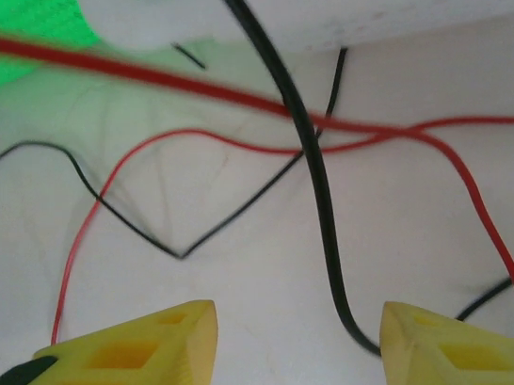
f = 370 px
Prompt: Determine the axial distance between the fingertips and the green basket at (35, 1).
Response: 5.9 inches

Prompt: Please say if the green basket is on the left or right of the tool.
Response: left

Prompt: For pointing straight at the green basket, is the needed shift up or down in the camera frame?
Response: up

